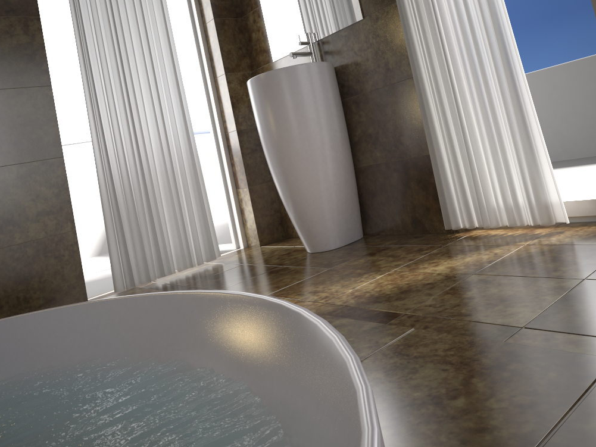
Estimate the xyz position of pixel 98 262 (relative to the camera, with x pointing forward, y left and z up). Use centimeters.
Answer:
(448, 166, -31)

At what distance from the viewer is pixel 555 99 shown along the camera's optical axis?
4.26 m

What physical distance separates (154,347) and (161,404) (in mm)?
271

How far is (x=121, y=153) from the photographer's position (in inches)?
103

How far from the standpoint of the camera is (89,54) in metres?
2.51

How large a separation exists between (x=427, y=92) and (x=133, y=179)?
152 centimetres

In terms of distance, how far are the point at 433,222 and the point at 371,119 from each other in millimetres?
575

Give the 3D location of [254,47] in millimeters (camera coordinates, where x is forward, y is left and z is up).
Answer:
(3095, 276, 1089)

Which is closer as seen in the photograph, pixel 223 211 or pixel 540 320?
pixel 540 320

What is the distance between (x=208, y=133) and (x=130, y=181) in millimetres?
789

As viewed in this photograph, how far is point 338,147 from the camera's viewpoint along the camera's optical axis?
247 centimetres

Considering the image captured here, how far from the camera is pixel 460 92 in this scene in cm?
205

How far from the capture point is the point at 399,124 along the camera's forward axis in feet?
7.84

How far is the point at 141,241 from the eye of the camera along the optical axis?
2667 mm

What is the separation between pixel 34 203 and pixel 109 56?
2.70ft

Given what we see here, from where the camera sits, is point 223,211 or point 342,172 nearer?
point 342,172

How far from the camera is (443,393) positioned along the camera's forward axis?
2.43 ft

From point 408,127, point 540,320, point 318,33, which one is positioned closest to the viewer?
point 540,320

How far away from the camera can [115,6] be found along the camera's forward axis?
2597 millimetres

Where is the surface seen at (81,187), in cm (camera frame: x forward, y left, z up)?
(492, 205, 34)

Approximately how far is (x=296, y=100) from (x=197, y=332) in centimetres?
141

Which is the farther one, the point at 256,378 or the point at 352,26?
the point at 352,26

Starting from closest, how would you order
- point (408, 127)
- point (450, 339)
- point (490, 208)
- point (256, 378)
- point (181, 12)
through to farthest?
point (450, 339) < point (256, 378) < point (490, 208) < point (408, 127) < point (181, 12)
